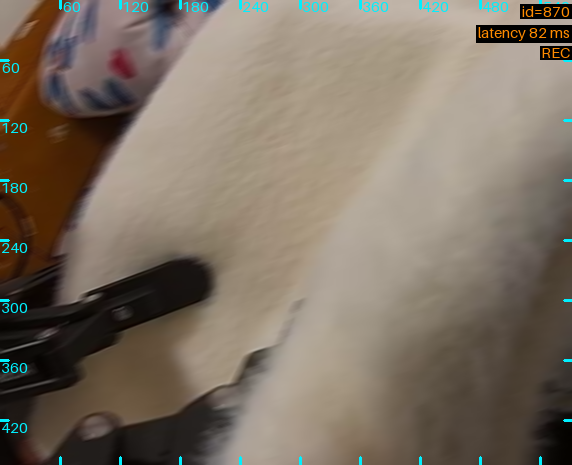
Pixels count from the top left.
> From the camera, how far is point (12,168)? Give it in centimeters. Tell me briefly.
103.7 centimeters, roughly.
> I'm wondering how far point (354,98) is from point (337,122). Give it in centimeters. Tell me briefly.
Estimated: 1.1 centimeters.
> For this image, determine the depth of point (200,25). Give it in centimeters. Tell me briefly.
Looks like 68.7 centimeters.
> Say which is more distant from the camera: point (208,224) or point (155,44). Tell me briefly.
The more distant is point (155,44).
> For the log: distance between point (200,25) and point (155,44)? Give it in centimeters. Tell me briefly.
About 8.8 centimeters.
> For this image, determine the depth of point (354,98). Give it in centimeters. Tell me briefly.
Roughly 15.3 centimeters from the viewpoint.
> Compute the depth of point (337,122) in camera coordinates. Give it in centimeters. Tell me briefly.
About 15.3 centimeters.
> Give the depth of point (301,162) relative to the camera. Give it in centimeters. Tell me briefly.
Somewhere near 15.4 centimeters.
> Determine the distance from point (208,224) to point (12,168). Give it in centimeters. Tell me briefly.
Best guess: 114.7 centimeters.
